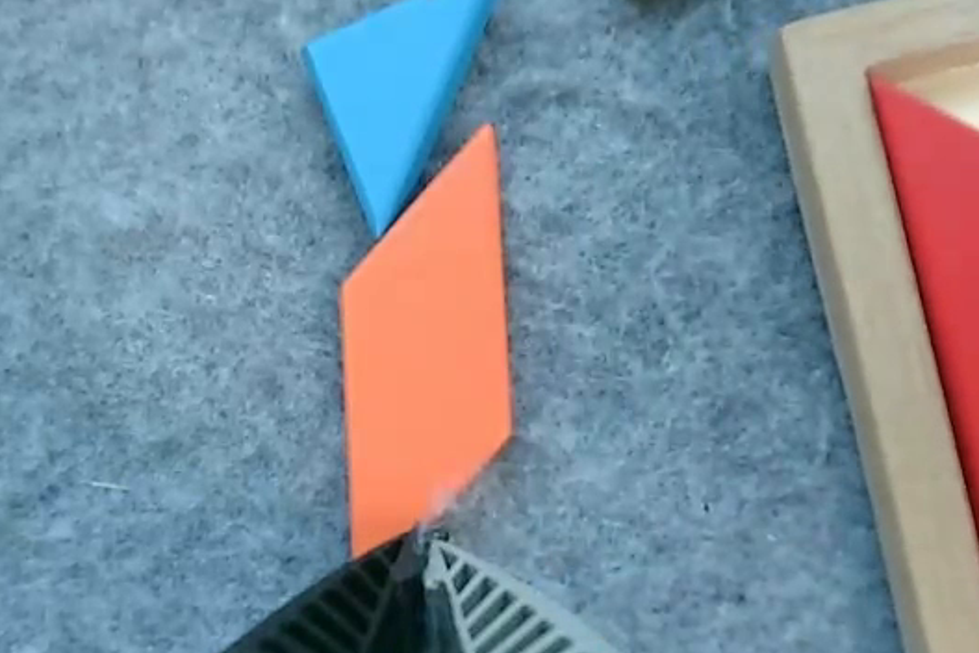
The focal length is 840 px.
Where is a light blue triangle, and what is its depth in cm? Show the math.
Position in the image: (397, 71)
Opposite edges: (302, 51), (448, 115)
Size in pixels = √((448 - 302)² + (115 - 51)²) = 159 px
Actual size ≈ 2.5 cm
Distance = focal length × actual size / size in pixels = 840 × 2.5 / 159 = 13.2 cm
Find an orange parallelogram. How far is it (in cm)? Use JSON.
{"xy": [423, 344], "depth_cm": 12.5}
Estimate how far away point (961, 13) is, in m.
0.120
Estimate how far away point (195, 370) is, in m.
0.137
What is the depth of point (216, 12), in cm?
14.1
